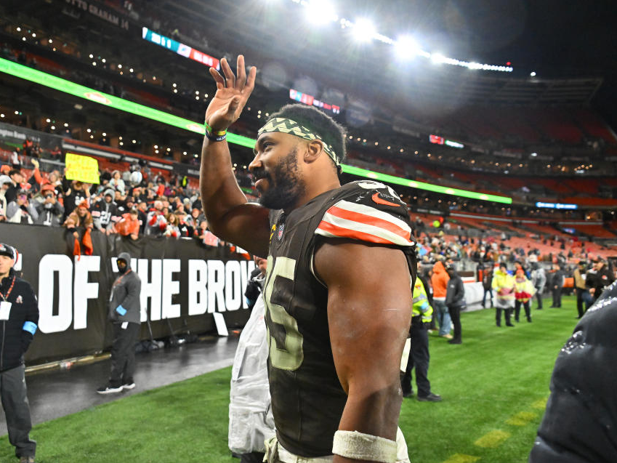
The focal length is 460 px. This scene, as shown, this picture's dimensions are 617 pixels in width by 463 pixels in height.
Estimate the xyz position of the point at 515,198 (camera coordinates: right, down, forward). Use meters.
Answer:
(24.43, -3.94, 54.73)

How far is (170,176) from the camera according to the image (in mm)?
26772

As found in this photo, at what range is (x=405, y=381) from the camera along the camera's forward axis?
22.3ft

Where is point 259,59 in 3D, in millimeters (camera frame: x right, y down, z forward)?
(-4404, -15583, 42054)

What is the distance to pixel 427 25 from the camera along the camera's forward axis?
52.5 meters

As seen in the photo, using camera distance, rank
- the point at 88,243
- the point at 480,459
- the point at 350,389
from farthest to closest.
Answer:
the point at 88,243, the point at 480,459, the point at 350,389

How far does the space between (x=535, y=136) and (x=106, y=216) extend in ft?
208

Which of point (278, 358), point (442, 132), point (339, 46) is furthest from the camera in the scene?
point (442, 132)

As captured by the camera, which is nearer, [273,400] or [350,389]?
[350,389]

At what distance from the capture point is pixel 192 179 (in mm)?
27972

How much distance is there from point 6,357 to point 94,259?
14.3 feet

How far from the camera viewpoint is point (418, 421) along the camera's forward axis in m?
5.61

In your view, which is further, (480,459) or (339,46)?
(339,46)

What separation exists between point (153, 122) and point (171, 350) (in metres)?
24.1

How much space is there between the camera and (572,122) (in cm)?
6364

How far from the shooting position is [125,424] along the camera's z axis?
5316 mm

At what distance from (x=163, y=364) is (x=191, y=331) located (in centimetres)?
209

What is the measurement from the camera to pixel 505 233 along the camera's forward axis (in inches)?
1878

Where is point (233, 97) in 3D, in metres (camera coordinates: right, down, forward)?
(-0.33, -0.59, 2.02)

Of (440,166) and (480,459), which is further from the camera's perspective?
(440,166)

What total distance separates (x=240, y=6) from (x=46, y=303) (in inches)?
1449

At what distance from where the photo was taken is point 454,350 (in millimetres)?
10147

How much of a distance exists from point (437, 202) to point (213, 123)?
176 ft
